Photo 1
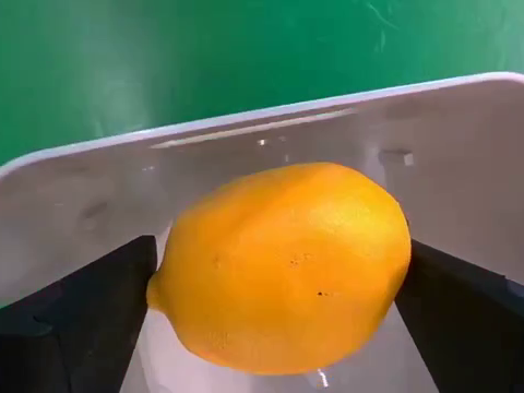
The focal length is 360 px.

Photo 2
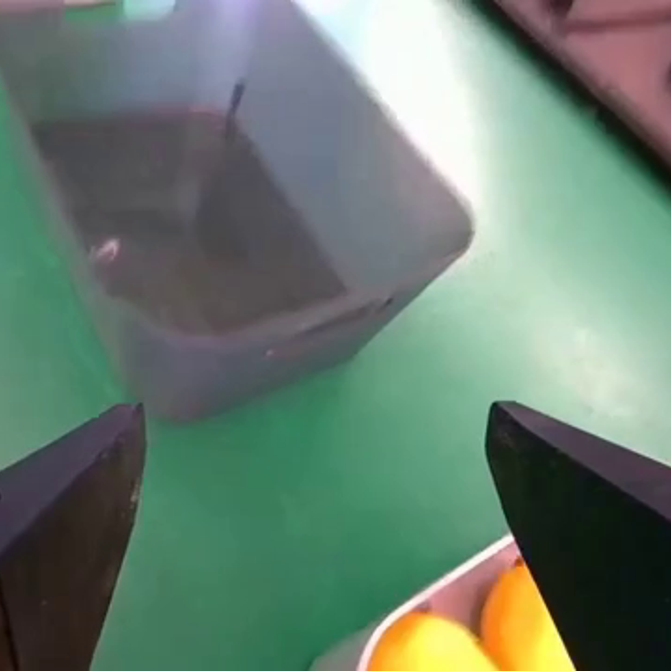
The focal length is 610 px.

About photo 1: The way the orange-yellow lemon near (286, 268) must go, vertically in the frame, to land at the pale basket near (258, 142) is up.
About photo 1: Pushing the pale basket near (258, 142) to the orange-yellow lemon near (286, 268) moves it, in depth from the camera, closer
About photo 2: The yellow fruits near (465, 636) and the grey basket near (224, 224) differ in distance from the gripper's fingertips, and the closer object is the yellow fruits.
